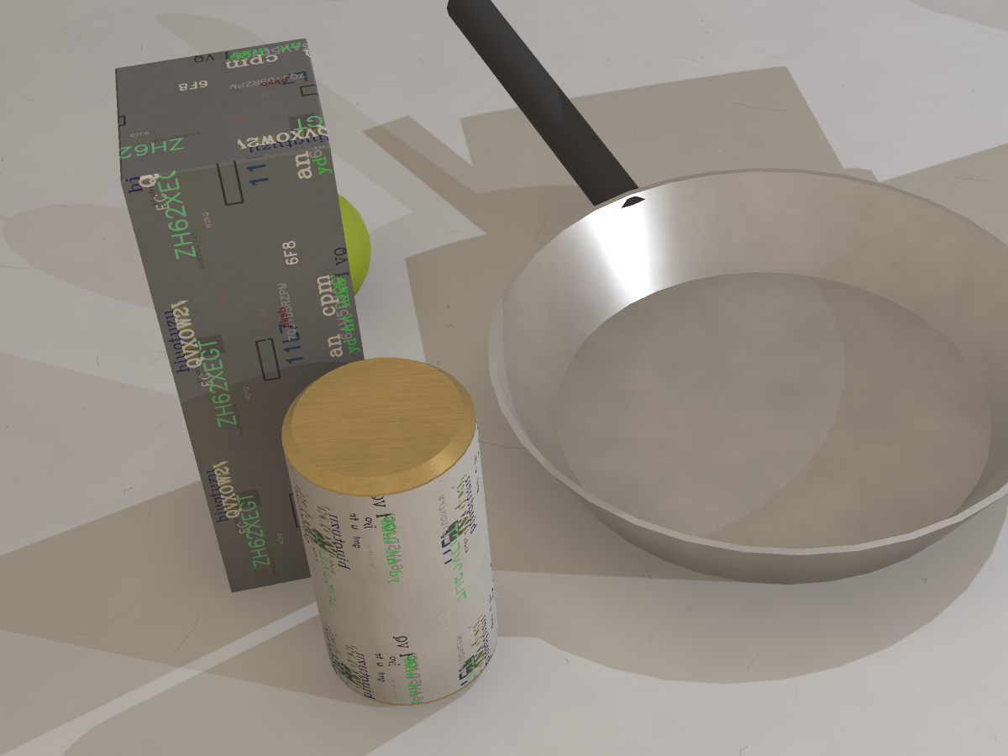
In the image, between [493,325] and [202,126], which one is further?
[493,325]

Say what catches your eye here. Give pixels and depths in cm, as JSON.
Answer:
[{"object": "can", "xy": [395, 527], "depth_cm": 54.3}]

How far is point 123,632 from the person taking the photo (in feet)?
2.126

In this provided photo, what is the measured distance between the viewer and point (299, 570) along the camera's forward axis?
65.8cm

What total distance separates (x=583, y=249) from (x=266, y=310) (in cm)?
22.3

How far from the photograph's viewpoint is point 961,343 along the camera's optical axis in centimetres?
73.1

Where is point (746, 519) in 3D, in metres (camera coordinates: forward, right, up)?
(0.666, 0.098, -0.057)

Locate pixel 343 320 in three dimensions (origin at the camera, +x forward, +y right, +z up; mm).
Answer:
(577, -56, 20)

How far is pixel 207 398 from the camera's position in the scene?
58.8 centimetres

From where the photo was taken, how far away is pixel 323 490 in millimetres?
536

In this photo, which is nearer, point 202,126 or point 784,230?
point 202,126

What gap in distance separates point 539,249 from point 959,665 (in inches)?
10.15

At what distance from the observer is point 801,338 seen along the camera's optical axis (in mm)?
744

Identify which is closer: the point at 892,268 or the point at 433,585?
the point at 433,585

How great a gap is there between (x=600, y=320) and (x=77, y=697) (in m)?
0.287

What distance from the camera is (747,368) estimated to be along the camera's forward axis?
73.2 cm

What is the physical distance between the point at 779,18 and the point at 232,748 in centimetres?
55.6

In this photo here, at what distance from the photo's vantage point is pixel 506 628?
0.637 m
